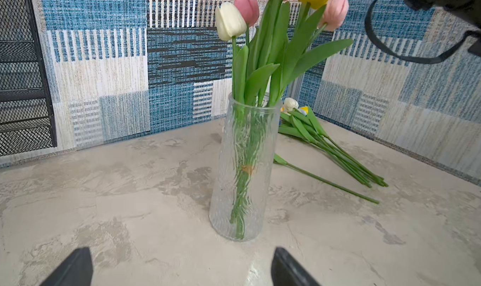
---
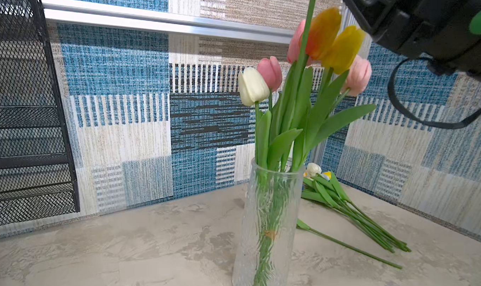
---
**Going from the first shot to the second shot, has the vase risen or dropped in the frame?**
dropped

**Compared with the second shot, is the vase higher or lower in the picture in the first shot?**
higher

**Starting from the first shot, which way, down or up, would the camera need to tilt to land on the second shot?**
up

